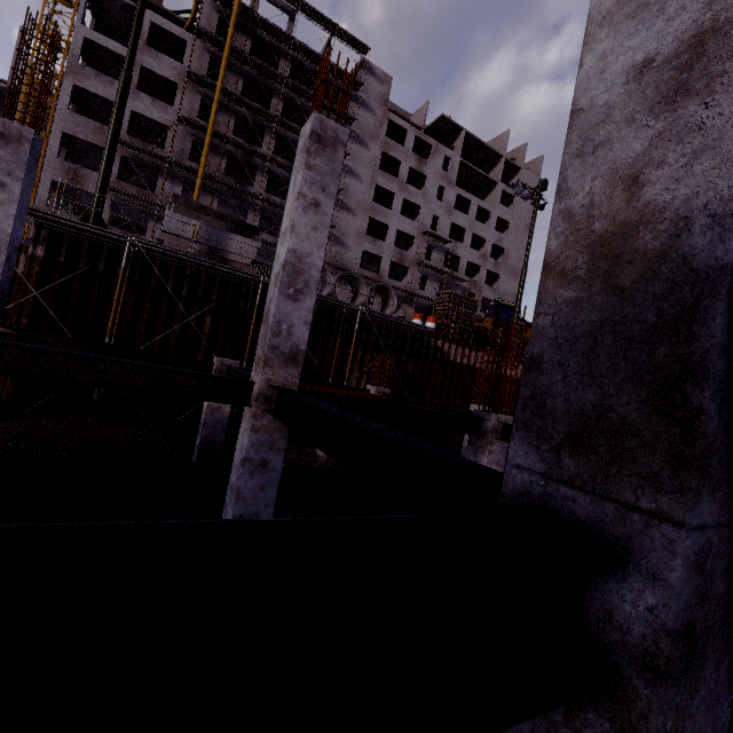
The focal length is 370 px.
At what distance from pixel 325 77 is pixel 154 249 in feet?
27.0

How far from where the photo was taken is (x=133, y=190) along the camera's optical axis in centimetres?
3191

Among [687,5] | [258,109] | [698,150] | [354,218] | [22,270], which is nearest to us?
[698,150]

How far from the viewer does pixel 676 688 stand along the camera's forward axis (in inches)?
40.8

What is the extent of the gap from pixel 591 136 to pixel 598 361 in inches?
36.3

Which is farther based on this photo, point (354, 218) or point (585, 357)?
point (354, 218)

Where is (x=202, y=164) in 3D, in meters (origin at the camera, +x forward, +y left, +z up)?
(32.19, 14.43, 17.75)

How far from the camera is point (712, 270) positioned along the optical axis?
3.46ft

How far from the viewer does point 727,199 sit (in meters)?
1.06

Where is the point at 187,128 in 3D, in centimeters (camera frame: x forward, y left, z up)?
(3356, 1641, 2176)

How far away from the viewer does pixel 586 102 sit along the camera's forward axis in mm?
1511

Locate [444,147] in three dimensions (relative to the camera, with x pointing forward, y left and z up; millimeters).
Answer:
(47781, -10228, 28594)

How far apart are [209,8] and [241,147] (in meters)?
12.3

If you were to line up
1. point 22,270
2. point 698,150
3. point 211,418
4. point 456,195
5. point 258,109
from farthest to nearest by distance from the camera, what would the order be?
point 456,195
point 258,109
point 22,270
point 211,418
point 698,150

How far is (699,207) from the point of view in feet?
3.65

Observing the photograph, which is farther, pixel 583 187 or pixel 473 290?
pixel 473 290

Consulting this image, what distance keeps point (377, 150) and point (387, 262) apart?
12.9 meters

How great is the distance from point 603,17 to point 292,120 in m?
49.3

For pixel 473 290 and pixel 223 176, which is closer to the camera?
pixel 223 176

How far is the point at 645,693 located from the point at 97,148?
145ft

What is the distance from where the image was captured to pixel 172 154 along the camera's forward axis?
33.1 meters

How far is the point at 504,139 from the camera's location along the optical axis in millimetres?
53750

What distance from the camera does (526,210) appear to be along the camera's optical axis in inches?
2205
